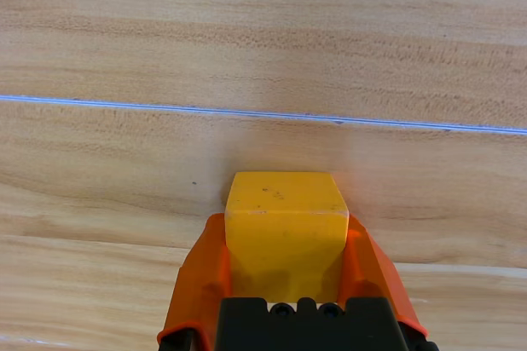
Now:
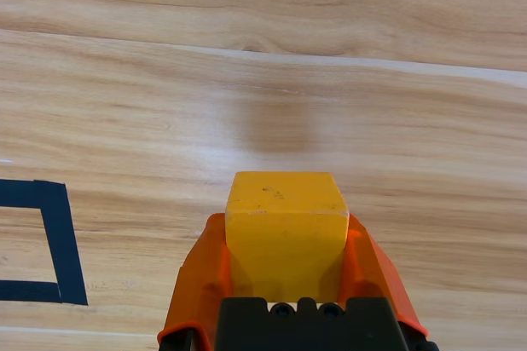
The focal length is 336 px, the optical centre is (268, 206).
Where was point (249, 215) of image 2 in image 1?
moved
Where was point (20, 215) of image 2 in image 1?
out of view
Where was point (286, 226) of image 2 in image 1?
moved
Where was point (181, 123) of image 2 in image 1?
hidden
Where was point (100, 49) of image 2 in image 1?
[164, 256]
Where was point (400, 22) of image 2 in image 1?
[510, 233]
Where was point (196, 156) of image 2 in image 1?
hidden
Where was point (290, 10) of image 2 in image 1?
[382, 224]
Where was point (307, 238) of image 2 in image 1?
moved
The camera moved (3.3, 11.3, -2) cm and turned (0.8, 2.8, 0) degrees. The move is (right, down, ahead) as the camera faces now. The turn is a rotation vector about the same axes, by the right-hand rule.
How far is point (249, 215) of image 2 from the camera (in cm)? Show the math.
In image 1: it moved, so can't triangulate
Depth by eye ≈ 11.3 cm
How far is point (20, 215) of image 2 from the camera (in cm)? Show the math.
In image 1: out of view, so can't triangulate
Depth by eye ≈ 22.4 cm
